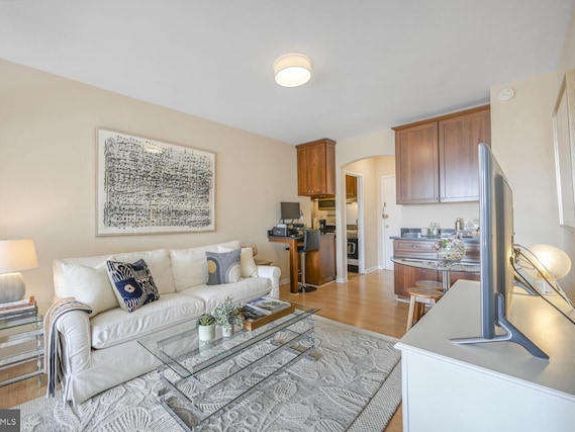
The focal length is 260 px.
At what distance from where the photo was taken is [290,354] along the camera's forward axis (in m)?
2.20

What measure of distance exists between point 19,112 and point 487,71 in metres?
4.25

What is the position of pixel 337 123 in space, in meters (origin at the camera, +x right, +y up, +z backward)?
(0.71, 1.35, -3.91)

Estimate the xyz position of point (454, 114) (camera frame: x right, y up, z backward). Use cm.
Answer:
(210, 128, -345)

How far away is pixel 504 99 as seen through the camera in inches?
111

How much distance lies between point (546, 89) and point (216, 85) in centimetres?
320

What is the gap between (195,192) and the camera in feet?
11.0

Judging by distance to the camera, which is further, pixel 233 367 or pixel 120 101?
pixel 120 101

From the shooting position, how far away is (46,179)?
2.26m

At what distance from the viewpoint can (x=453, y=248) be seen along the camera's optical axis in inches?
93.6

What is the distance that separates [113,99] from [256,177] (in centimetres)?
211

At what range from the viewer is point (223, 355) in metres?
1.55

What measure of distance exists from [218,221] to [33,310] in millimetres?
2117

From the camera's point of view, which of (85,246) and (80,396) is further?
(85,246)

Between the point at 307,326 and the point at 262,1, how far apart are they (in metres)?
2.70

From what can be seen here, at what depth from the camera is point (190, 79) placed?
2504mm

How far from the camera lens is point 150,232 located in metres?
2.91

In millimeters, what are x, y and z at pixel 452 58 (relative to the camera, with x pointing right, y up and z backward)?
(1411, 1359, -2346)

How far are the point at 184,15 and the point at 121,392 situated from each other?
2.58 metres

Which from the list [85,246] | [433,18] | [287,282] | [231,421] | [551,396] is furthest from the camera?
[287,282]

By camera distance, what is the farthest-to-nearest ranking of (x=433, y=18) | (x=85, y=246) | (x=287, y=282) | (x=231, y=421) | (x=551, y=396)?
(x=287, y=282), (x=85, y=246), (x=433, y=18), (x=231, y=421), (x=551, y=396)

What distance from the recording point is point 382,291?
13.9 ft

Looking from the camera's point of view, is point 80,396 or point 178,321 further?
point 178,321
